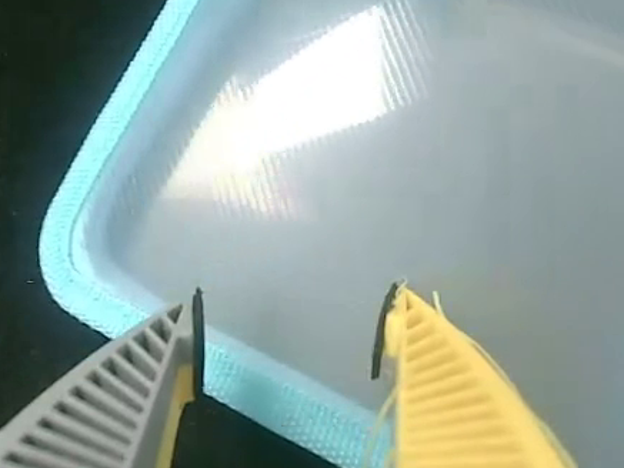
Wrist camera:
**Need depth of the spot at (243, 89) from the camera.
1. 18 centimeters
2. 3 centimeters
3. 10 centimeters
4. 6 centimeters**
1.

**How far apart, point to point, are the spot at (331, 393) and the spot at (6, 209)?
1. 7 centimeters
2. 10 centimeters**
2.

**What distance separates the spot at (243, 89) from the spot at (490, 254)?
1. 25 centimeters
2. 5 centimeters
3. 8 centimeters
4. 14 centimeters**
3.

**What's the z-distance of the spot at (109, 261) from the camera?
1. 32 centimeters
2. 17 centimeters**
2.

**How far away does the spot at (557, 314) sit from the point where this was shot?
1. 9 centimeters
2. 16 centimeters
3. 31 centimeters
4. 5 centimeters**
2.

**Tell me if the spot at (490, 254) is nearer to the camera than 40 centimeters.
1. Yes
2. No**
1.

